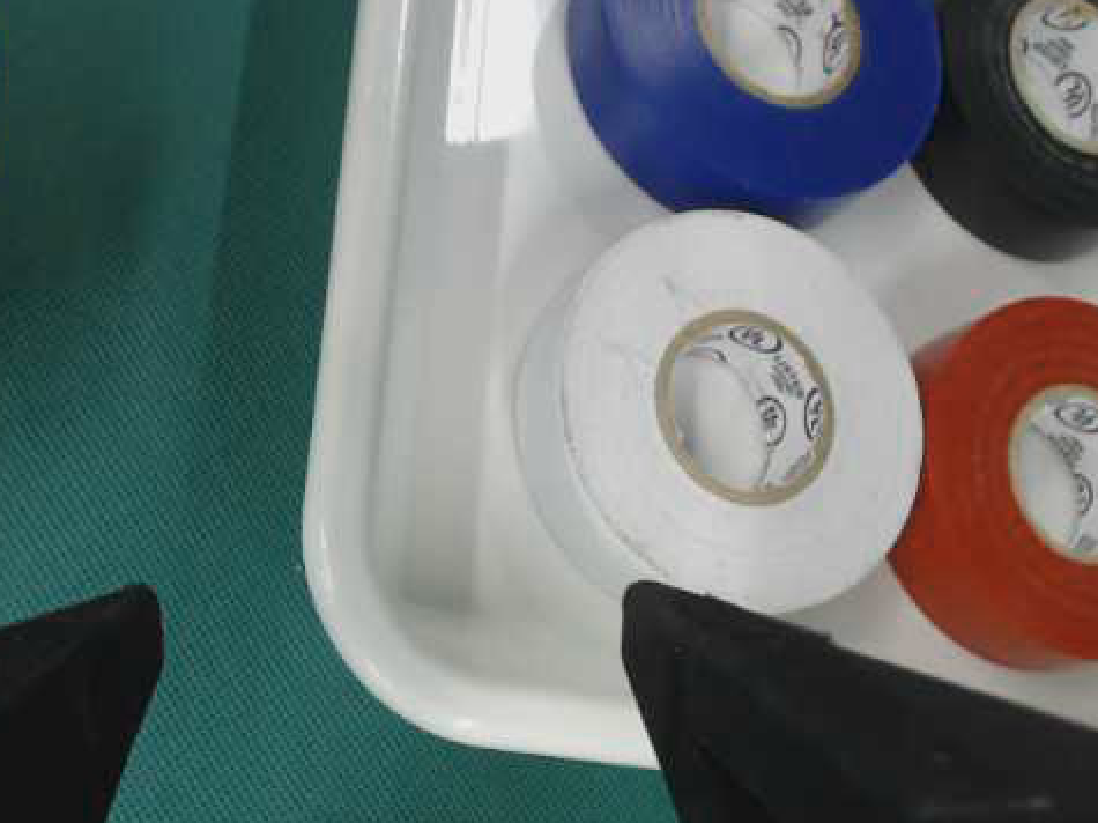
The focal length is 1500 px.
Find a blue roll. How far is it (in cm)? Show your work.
Location: (706, 137)
Opposite edges: (583, 106), (937, 106)
Span in pixels = 937 - 583 = 354 px
Physical span ≈ 7.1 cm
Distance = focal length * physical span / span in pixels = 1500 * 7.1 / 354 = 30.1 cm
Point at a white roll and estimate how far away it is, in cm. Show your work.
Location: (731, 294)
Opposite edges: (518, 387), (921, 430)
Span in pixels = sqrt((921 - 518)^2 + (430 - 387)^2) = 405 px
Physical span ≈ 7.7 cm
Distance = focal length * physical span / span in pixels = 1500 * 7.7 / 405 = 28.5 cm
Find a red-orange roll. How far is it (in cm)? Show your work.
Location: (1059, 368)
Opposite edges: (1022, 304), (1022, 666)
Span in pixels = 666 - 304 = 362 px
Physical span ≈ 7.2 cm
Distance = focal length * physical span / span in pixels = 1500 * 7.2 / 362 = 29.8 cm
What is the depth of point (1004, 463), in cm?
28.7
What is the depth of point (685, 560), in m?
0.262
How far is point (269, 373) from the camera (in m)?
0.267
